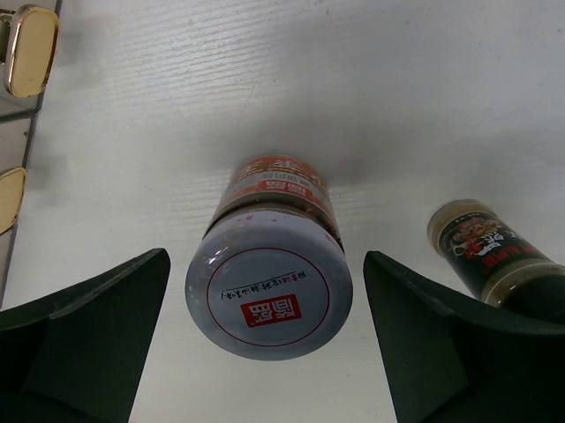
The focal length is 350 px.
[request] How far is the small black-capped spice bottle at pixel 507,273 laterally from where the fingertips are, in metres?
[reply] Looks like 0.104 m to the right.
